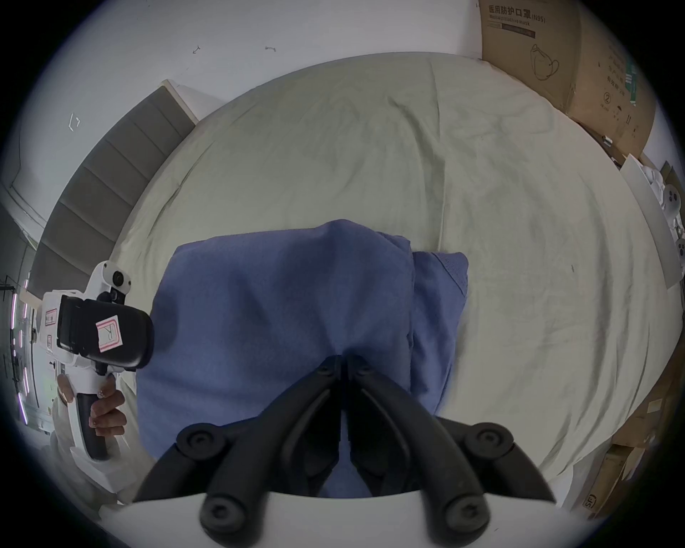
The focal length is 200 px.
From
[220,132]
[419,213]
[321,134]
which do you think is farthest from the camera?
[220,132]

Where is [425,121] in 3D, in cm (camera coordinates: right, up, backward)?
(10.6, 19.5, -19.6)

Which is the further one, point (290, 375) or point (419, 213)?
point (419, 213)

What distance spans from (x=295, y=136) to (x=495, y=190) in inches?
10.41

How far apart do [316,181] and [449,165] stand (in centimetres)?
13.4

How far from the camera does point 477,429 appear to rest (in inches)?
1.75

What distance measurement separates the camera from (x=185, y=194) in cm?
28.6

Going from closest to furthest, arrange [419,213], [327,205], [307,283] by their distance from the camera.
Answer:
[307,283] < [419,213] < [327,205]

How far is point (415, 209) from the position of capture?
151 millimetres

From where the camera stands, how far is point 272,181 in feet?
0.695

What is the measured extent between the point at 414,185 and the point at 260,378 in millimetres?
194

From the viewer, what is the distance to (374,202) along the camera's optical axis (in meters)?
0.163

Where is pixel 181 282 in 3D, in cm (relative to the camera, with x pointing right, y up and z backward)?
(-14.2, -0.7, -14.3)

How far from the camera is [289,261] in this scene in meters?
0.133

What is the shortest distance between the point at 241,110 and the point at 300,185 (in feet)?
1.841

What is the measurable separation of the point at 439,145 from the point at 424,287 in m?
0.168

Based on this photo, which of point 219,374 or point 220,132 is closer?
point 219,374

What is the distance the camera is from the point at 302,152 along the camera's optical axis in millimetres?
221

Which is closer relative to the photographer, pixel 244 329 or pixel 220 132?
pixel 244 329

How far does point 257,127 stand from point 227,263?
0.340 m

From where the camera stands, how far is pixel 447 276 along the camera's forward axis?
114mm

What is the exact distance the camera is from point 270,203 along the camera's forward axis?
0.644 feet

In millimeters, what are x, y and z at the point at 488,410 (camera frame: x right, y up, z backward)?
(93, -86, -87)
